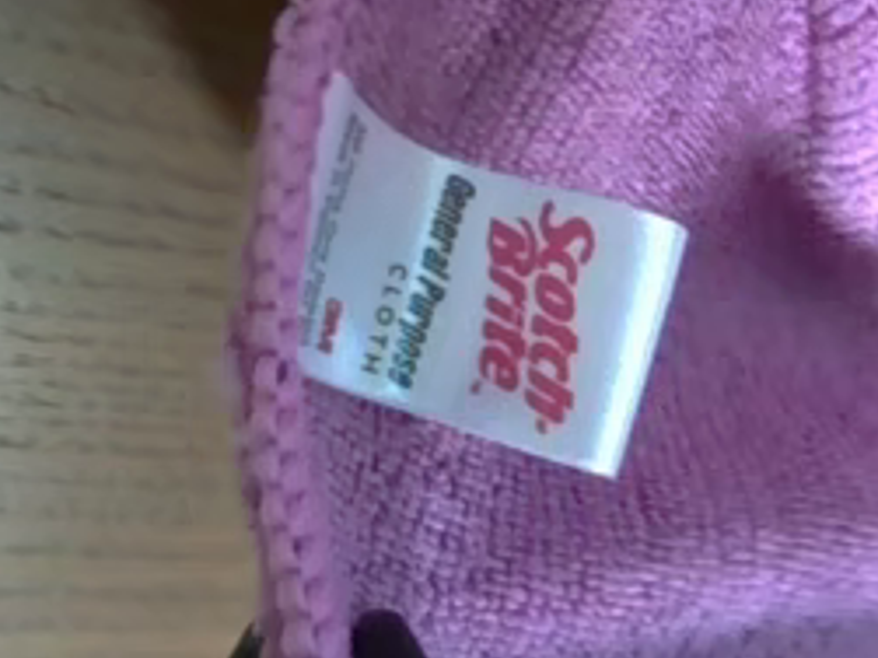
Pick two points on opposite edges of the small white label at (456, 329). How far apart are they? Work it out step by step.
Actual size ~ 2.4 cm
Opposite edges: (428, 414), (507, 175)
Size in the image = sqrt((507 - 428)**2 + (414 - 175)**2) = 252 px
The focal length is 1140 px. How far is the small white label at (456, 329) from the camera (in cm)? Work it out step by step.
Depth = focal length * actual size / size in the image = 1140 * 2.4 / 252 = 10.9 cm
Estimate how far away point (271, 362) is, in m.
0.080
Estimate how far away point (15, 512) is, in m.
0.137
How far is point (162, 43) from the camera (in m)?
0.105
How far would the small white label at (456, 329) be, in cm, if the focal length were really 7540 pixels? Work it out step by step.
Depth = focal length * actual size / size in the image = 7540 * 2.4 / 252 = 71.8 cm
